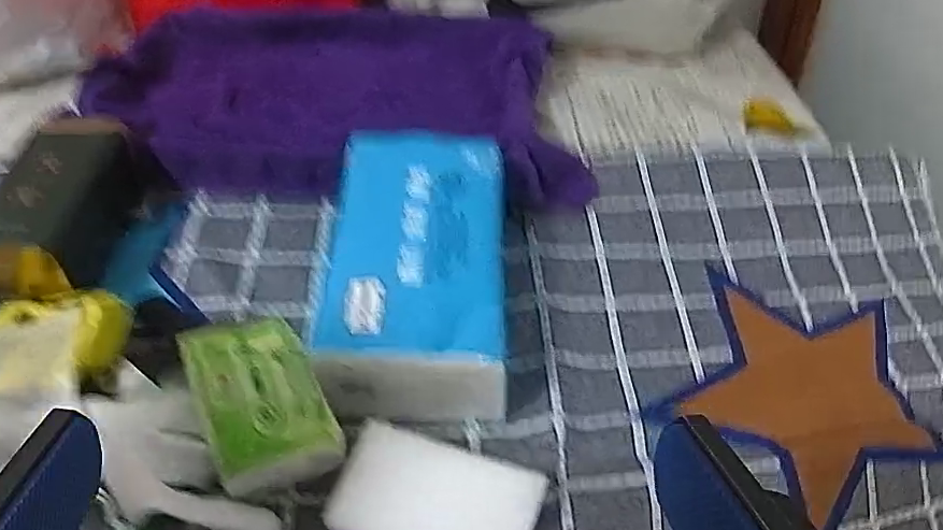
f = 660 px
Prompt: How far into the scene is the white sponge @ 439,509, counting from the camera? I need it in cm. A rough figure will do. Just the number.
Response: 25

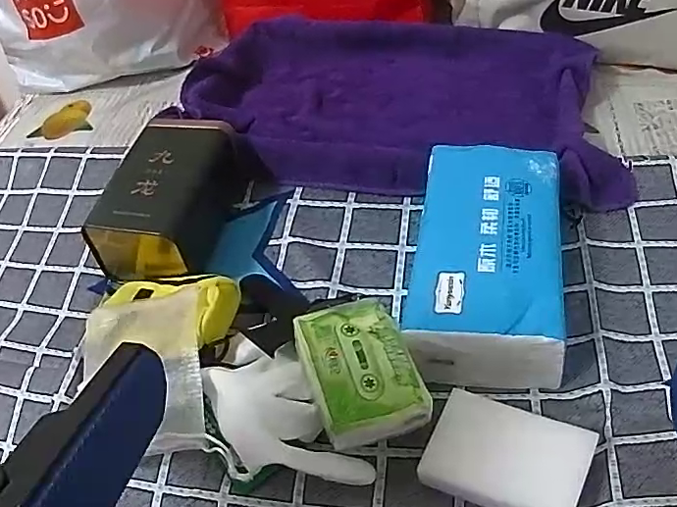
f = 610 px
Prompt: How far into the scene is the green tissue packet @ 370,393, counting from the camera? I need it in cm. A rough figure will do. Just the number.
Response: 28

